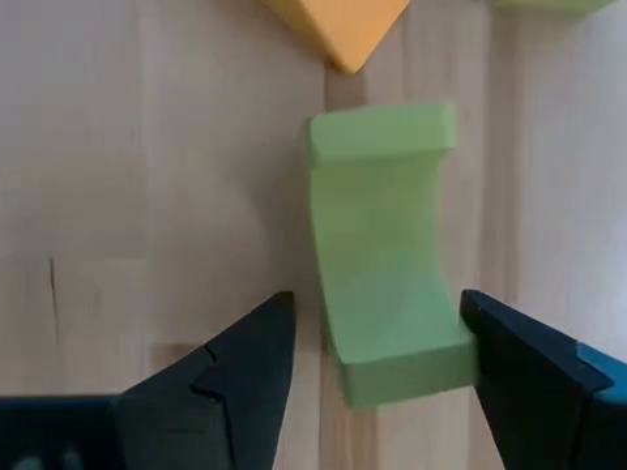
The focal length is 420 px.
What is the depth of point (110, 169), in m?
0.104
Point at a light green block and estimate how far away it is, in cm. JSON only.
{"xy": [383, 248], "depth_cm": 9.9}
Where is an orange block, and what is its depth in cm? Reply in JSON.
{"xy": [337, 24], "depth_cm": 9.5}
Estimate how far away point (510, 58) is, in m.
0.116
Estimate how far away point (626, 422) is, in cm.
5.1
